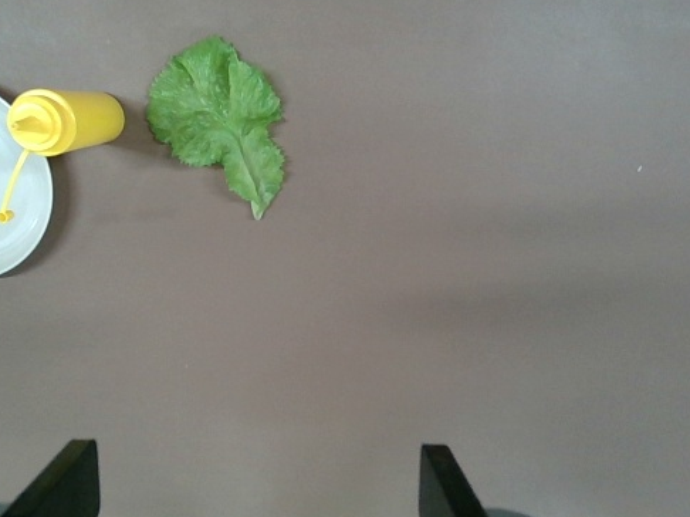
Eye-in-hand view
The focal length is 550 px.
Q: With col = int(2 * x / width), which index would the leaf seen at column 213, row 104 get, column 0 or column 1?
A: column 0
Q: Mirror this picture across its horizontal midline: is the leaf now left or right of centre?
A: left
